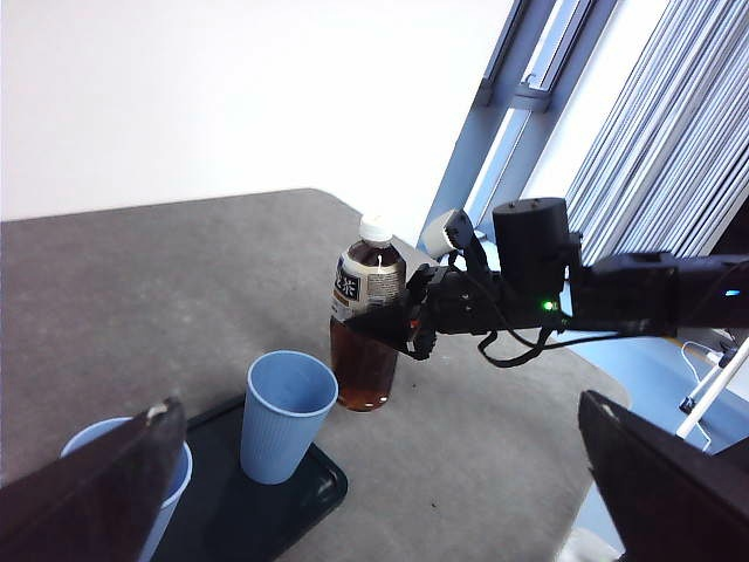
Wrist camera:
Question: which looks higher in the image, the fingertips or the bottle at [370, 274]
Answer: the bottle at [370, 274]

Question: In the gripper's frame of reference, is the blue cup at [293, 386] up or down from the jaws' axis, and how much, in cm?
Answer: down by 21.2 cm

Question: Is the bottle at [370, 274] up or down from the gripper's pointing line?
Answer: down

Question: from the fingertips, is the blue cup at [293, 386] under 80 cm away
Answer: yes

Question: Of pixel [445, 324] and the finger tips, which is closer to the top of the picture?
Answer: pixel [445, 324]

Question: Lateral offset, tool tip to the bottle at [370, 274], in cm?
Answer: left by 1.4 cm

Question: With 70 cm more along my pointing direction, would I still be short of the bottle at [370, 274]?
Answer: no

